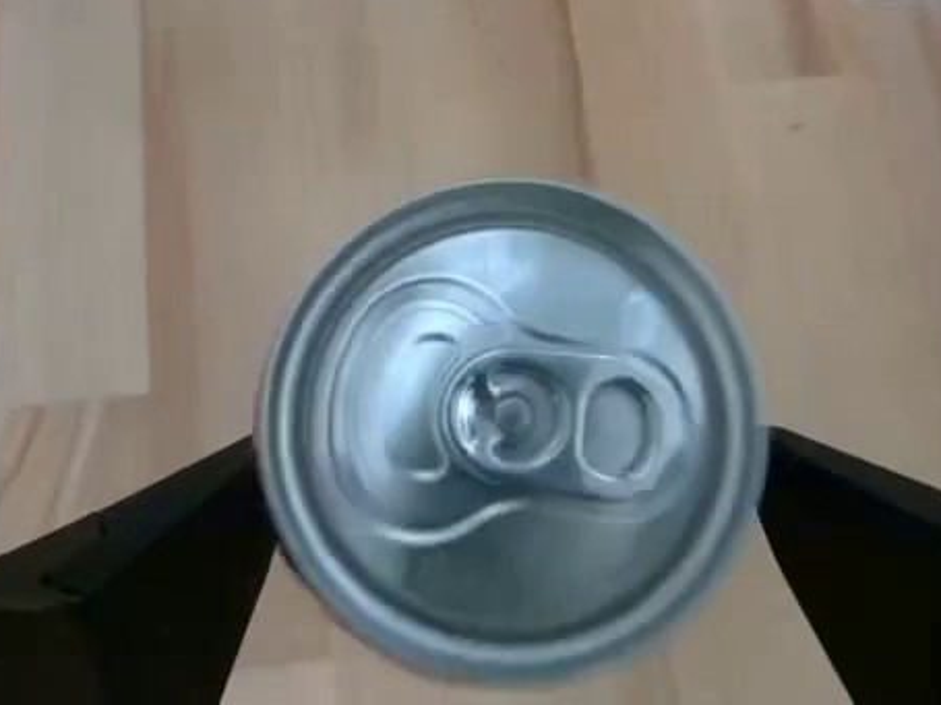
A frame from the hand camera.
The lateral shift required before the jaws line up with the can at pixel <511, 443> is 0.4cm left.
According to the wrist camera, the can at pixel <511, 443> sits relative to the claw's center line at 1.0cm up.
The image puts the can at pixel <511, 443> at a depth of 9.1cm.
